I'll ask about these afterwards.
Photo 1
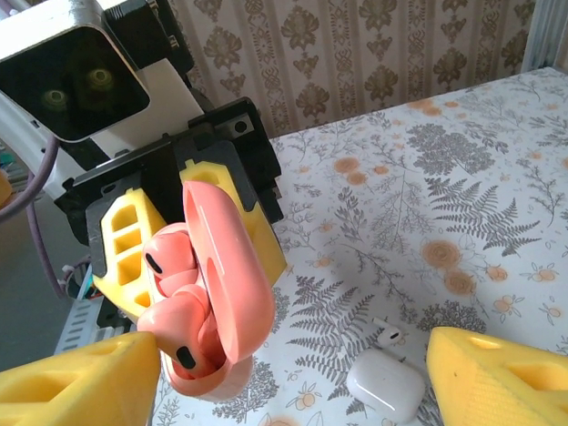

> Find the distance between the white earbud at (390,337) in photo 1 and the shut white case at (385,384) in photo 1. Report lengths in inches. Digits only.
1.9
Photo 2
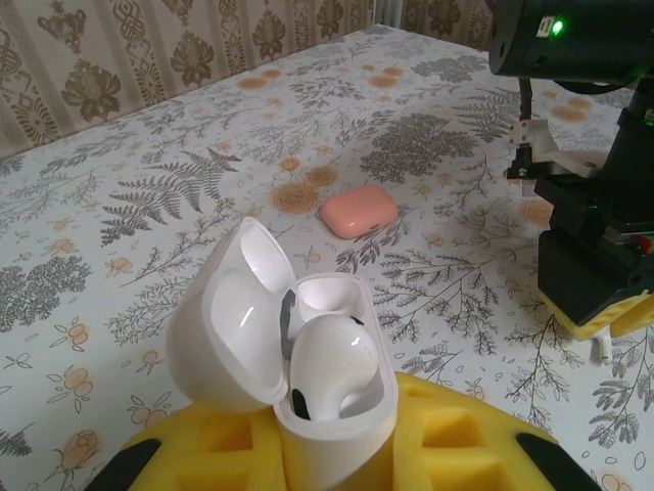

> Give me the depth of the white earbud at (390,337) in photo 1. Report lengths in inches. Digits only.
12.8
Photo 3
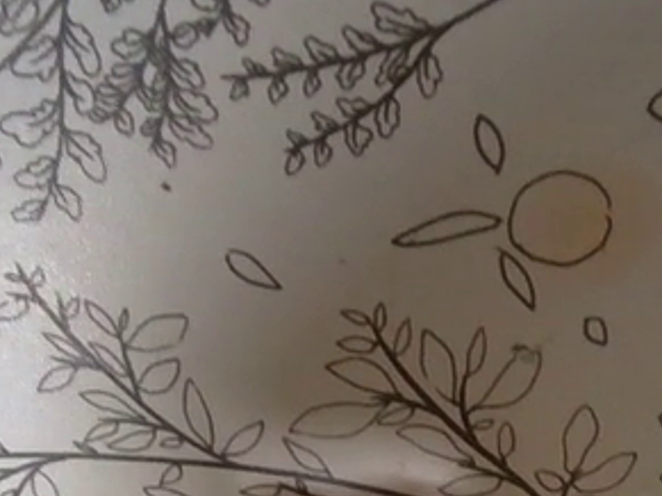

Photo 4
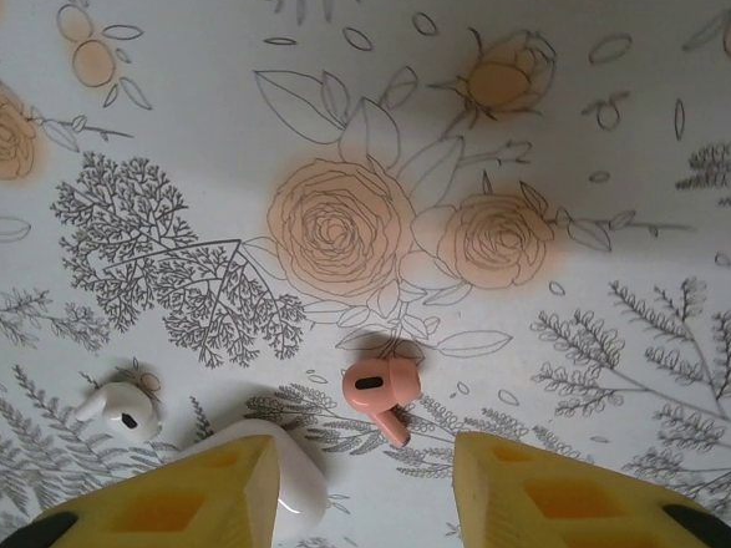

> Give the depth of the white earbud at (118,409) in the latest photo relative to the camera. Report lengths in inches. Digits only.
6.2
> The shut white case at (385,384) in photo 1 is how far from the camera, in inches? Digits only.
11.2
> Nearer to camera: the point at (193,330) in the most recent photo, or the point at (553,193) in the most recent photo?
point at (553,193) in the most recent photo
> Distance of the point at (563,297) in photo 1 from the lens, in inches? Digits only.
12.8
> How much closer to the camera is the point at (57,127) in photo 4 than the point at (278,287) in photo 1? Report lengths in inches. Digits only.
10.7
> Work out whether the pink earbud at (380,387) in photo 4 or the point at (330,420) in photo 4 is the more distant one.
point at (330,420) in photo 4
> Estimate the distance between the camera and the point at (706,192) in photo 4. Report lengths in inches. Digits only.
4.4
